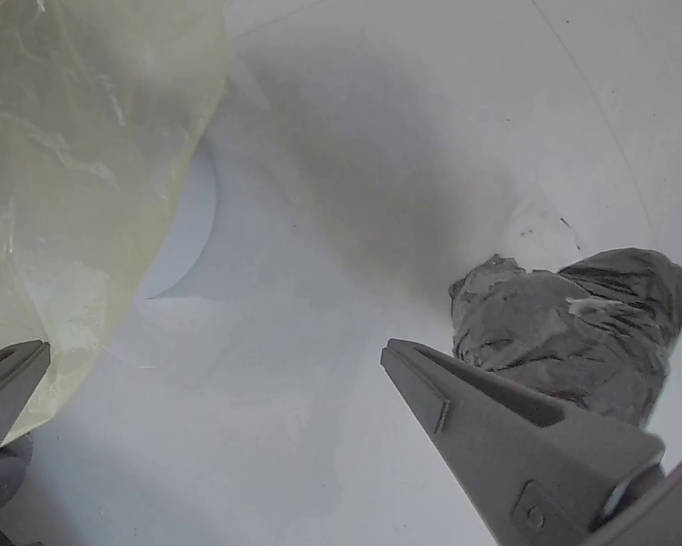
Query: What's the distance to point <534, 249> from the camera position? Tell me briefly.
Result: Estimated at 280 millimeters.
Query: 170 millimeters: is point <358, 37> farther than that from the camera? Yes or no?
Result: Yes
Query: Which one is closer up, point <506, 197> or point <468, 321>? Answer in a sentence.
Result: Point <468, 321> is the nearer one.
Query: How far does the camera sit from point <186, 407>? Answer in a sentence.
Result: I'd say 292 millimeters.
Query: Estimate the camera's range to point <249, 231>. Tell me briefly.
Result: Roughly 285 millimeters.
